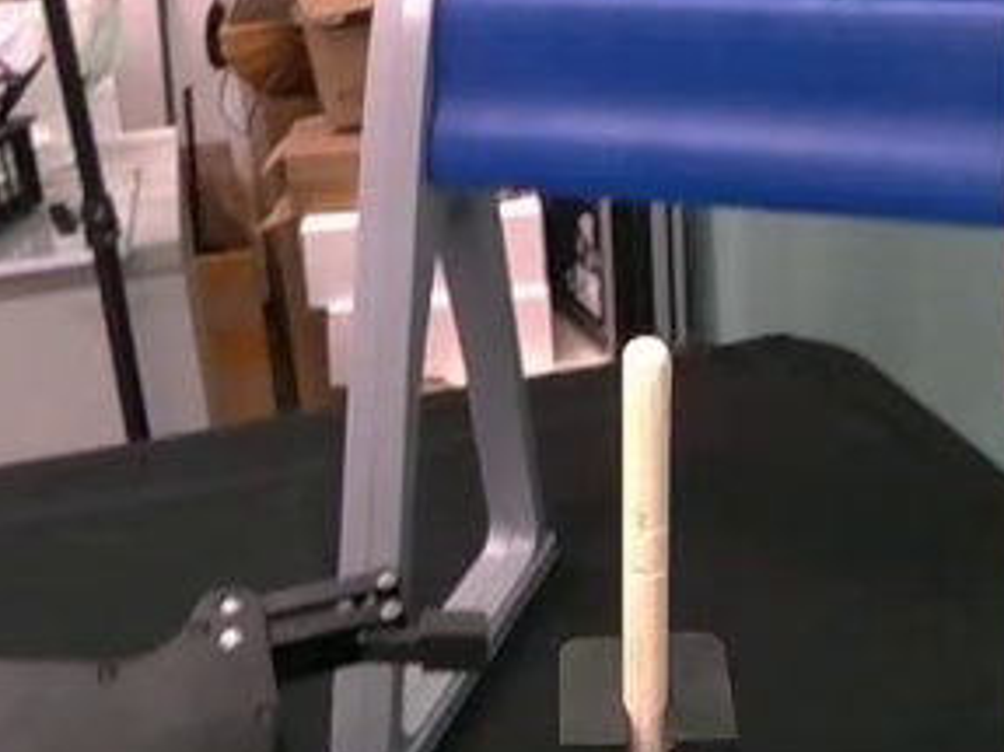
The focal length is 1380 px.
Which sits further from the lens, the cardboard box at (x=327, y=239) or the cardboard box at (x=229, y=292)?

the cardboard box at (x=229, y=292)

